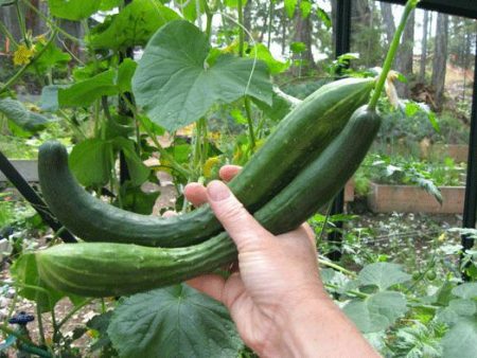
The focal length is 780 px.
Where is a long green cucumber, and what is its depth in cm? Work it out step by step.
Position in the image: (216, 250)
Edges: (57, 288), (378, 126)
Size in the image = √((378 − 57)² + (288 − 126)²) = 360 px
Real size ≈ 29.9 cm
Depth = focal length × real size ÷ size in the image = 780 × 29.9 ÷ 360 = 64.8 cm
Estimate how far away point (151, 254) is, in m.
0.65
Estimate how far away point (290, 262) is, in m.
0.68
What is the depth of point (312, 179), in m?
0.66
